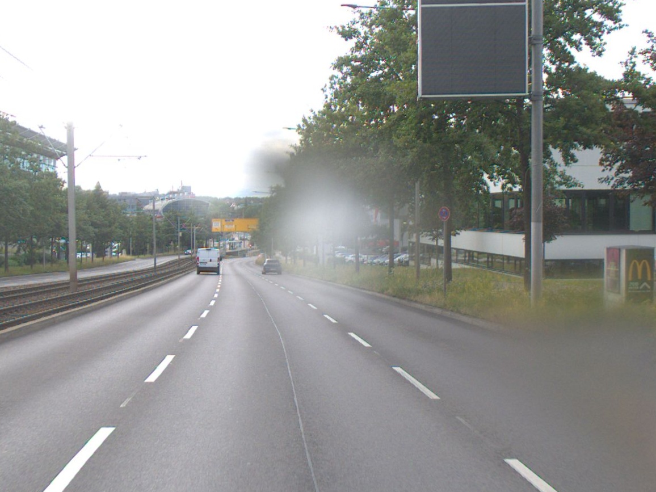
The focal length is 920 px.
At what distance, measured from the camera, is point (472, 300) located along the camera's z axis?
24660mm

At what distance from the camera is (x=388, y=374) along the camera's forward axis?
40.2 feet

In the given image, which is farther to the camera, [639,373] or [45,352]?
[45,352]

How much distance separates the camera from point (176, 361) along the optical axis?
43.0ft

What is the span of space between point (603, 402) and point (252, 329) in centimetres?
1009

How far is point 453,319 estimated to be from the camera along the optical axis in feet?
77.7

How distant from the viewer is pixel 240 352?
14448 mm

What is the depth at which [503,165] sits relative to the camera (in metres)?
32.3

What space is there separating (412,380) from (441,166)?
22.2 meters

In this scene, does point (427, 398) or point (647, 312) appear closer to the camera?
point (427, 398)

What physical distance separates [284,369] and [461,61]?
1033 cm

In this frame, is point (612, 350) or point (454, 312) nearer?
point (612, 350)

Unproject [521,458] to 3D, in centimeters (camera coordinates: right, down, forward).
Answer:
(149, 156, 713)

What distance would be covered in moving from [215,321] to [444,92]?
23.6 feet

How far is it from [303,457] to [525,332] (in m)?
11.9

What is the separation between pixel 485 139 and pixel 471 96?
786cm

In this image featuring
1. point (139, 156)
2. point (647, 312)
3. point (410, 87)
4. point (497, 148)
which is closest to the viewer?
point (647, 312)

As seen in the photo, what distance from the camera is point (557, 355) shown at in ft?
48.9

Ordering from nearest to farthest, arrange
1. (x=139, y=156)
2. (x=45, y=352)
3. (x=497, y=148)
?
(x=45, y=352) < (x=497, y=148) < (x=139, y=156)

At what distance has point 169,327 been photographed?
19081 mm

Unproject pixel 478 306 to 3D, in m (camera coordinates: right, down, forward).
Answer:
(3.83, 1.47, 23.52)

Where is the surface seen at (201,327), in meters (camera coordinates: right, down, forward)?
(-2.70, 1.65, 19.44)

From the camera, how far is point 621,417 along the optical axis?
9.13 m
